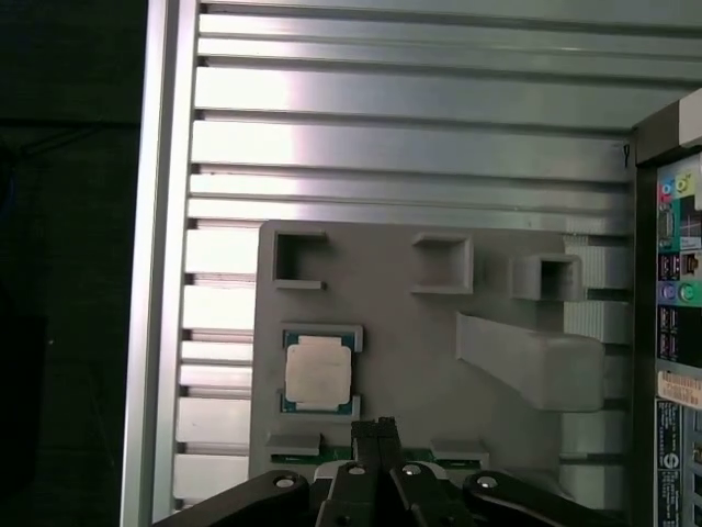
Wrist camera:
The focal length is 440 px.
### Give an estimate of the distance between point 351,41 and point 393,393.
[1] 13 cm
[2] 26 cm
[2]

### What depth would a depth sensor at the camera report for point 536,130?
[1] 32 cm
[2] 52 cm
[1]

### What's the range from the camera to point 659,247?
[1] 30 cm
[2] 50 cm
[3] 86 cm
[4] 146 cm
[1]

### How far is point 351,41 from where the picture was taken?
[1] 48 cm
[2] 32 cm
[2]

